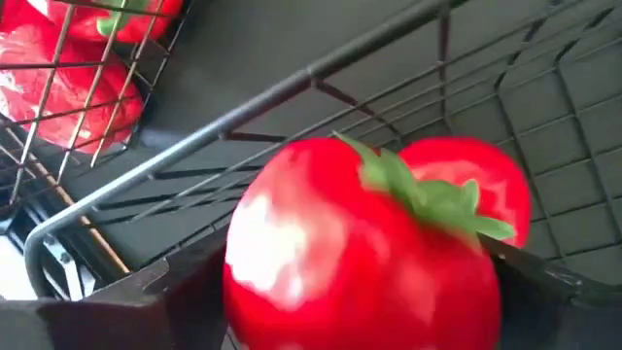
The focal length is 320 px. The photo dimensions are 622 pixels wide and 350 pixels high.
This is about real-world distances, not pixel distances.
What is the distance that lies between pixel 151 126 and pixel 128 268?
0.478 ft

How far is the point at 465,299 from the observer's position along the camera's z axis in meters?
0.064

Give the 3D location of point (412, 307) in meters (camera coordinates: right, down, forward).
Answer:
(0.019, 0.025, 0.061)

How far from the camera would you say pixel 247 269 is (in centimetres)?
6.9

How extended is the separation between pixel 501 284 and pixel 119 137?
26.0cm

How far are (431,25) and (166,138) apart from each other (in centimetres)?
19.7

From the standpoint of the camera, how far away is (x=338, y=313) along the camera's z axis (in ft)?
0.198

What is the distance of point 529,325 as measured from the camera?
0.216ft

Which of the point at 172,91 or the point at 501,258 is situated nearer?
the point at 501,258

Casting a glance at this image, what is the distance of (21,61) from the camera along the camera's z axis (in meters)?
0.188

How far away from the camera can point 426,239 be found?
0.066m

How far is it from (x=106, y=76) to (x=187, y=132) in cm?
6.2

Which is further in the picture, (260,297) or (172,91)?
(172,91)

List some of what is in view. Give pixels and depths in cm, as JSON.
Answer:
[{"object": "tomato", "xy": [360, 262], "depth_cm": 6.1}]

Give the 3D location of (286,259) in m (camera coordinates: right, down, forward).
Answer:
(-0.006, 0.017, 0.065)

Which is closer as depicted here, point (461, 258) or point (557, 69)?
point (461, 258)

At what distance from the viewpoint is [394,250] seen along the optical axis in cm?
6.3

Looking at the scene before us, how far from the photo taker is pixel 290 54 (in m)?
0.195
